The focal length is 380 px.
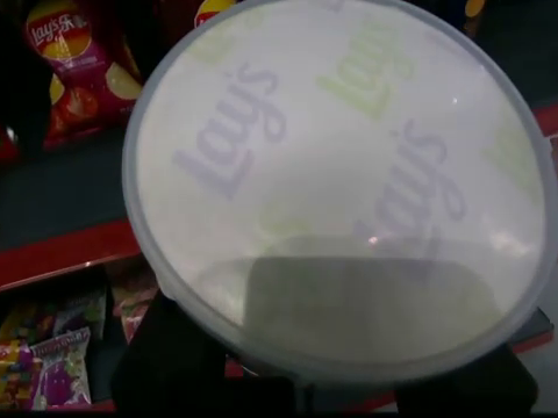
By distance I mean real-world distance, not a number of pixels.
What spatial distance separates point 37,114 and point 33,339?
0.463 metres

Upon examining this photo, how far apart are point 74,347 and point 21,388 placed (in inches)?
4.44

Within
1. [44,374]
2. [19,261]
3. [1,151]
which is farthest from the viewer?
[44,374]

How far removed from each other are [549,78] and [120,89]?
0.557m

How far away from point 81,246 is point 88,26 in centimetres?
27.3

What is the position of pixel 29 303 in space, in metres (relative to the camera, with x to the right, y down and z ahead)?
(-0.540, 0.206, 0.800)

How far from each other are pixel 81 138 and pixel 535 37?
2.265 feet

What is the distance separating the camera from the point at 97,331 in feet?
2.397

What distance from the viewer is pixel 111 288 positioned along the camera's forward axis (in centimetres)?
80.7

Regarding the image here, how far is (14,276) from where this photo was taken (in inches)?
14.74

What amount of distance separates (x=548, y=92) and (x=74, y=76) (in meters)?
0.587

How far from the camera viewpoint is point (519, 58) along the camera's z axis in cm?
54.1

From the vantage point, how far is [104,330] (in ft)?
2.423

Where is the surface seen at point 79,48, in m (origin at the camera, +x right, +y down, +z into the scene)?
(-0.238, -0.193, 0.448)

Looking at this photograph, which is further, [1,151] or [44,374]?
[44,374]

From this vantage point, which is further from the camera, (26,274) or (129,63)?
(129,63)

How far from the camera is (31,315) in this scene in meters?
0.776

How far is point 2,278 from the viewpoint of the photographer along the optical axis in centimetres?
37.3

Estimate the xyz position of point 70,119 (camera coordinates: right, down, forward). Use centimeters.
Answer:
(-26.9, -11.6, 48.2)

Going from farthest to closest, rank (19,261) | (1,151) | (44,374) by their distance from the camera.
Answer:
(44,374), (1,151), (19,261)

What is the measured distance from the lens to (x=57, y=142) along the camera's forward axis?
0.506 m

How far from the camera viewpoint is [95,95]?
0.474 metres
